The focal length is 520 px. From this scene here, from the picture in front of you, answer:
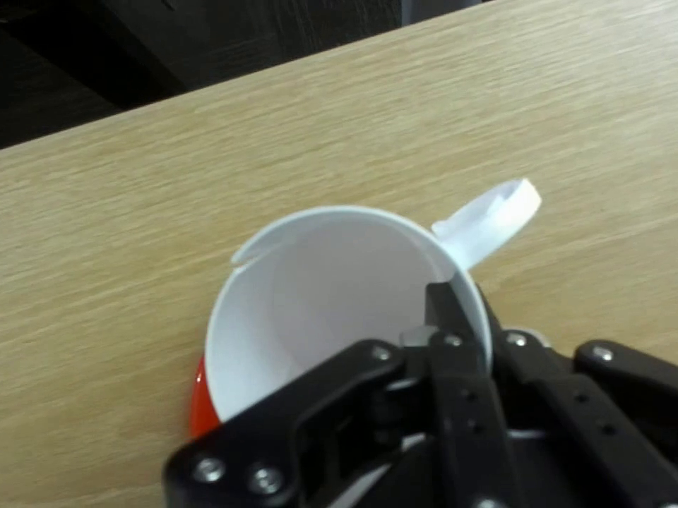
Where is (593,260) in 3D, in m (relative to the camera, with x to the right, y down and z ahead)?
(0.108, 0.003, 0.214)

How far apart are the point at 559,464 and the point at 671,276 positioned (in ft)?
0.531

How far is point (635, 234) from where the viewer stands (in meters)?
0.213

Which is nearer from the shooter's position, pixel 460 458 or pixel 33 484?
pixel 460 458

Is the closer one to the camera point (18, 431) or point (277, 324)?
point (277, 324)

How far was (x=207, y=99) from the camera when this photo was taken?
237 millimetres

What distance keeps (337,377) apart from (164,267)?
0.145 meters

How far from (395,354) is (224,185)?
0.140 meters

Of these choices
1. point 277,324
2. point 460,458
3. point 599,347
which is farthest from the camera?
point 277,324

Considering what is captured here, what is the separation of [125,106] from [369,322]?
710mm

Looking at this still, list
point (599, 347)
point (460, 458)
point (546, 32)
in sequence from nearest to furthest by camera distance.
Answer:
point (460, 458) < point (599, 347) < point (546, 32)

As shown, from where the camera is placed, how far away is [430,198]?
223 millimetres

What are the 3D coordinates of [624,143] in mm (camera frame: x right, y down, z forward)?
(122, -47, 216)

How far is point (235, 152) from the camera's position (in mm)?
233

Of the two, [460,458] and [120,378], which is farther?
[120,378]

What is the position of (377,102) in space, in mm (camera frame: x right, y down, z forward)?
(17, -67, 228)

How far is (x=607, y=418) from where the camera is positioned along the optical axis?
90mm

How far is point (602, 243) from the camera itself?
0.704 feet

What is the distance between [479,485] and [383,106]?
7.23 inches

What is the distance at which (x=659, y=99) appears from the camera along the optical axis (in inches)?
8.50

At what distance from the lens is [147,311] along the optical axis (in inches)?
9.11

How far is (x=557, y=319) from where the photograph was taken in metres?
0.214

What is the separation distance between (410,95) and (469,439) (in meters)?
0.174
